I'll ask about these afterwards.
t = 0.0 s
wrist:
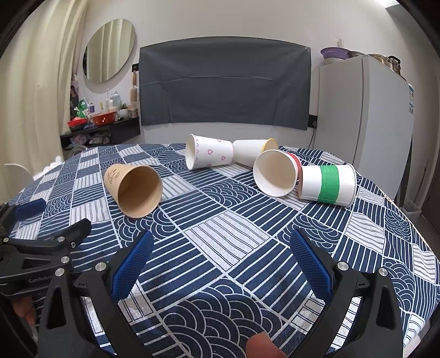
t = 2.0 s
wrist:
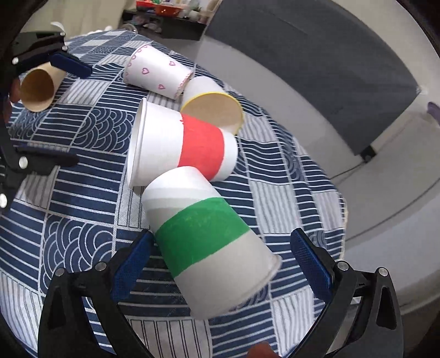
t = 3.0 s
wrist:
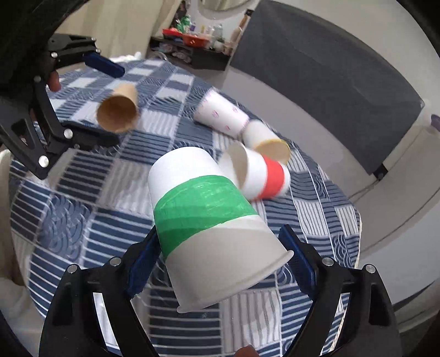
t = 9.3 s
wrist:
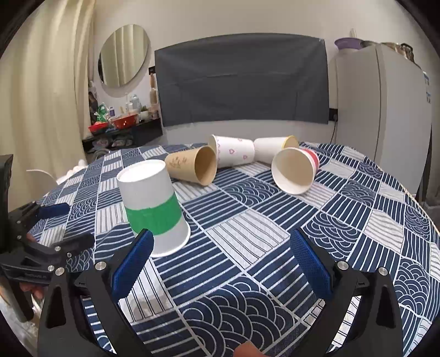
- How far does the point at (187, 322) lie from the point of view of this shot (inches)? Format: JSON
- {"estimate_in": 3.9}
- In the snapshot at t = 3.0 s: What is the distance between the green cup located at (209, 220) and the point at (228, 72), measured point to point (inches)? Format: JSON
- {"estimate_in": 48.5}
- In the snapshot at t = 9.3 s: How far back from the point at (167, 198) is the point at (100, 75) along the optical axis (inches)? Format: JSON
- {"estimate_in": 33.8}
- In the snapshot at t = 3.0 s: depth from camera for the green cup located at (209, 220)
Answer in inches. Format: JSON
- {"estimate_in": 2.9}
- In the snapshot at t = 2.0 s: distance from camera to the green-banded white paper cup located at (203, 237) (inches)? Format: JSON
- {"estimate_in": 3.4}
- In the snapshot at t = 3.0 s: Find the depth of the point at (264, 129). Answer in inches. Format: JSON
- {"estimate_in": 10.8}
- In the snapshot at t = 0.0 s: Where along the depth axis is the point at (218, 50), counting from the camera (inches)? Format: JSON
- {"estimate_in": 31.7}
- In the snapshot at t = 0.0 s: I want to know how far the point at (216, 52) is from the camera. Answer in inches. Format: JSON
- {"estimate_in": 32.0}
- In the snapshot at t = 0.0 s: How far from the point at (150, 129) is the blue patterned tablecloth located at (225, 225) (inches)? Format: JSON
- {"estimate_in": 43.4}
